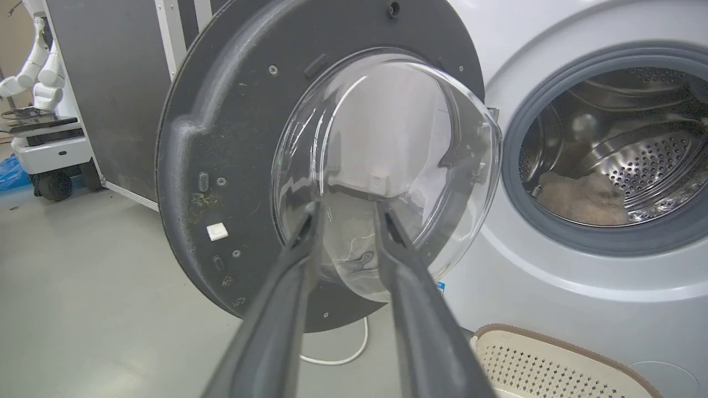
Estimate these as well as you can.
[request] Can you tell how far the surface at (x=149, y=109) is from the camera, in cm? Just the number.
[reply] 79.4
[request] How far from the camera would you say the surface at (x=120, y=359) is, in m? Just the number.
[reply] 0.635
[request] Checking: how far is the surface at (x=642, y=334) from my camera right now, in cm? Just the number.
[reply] 45.7
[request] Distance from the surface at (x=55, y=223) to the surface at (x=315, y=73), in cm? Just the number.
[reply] 178.8
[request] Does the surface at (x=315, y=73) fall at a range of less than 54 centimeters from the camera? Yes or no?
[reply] yes
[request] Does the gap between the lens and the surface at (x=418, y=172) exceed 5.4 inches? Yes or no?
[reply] yes
